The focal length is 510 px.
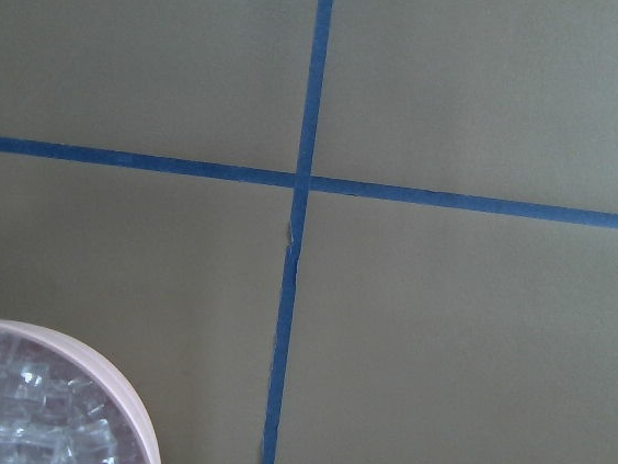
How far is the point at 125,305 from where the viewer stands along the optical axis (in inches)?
13.49

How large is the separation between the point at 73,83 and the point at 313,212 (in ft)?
0.603

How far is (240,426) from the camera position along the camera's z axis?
1.143 ft

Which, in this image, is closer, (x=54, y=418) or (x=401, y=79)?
(x=54, y=418)

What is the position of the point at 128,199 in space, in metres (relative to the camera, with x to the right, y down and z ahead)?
(-0.123, -0.022, 0.342)

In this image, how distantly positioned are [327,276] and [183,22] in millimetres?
199

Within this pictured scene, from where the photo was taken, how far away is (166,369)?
34.5 cm

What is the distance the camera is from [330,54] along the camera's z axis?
0.348 m

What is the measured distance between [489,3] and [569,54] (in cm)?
6.7

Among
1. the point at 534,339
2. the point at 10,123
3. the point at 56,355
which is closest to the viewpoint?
the point at 56,355

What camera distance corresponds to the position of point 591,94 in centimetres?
35.9

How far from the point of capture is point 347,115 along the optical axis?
1.146 feet

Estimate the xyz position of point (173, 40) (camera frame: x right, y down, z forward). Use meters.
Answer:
(-0.092, -0.130, 0.342)

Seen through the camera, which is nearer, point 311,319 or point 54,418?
point 54,418

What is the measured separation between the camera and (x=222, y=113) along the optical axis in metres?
0.345

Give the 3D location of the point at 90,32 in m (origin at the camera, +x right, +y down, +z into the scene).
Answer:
(-0.147, -0.135, 0.339)

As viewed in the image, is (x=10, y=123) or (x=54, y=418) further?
(x=10, y=123)

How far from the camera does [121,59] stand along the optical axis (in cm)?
34.0

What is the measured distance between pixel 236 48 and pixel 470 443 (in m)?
0.320

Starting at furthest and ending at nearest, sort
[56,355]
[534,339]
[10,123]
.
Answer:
[534,339] > [10,123] > [56,355]

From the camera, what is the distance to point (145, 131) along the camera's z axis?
342 millimetres

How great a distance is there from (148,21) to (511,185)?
10.78 inches

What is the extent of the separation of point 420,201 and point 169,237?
0.175m
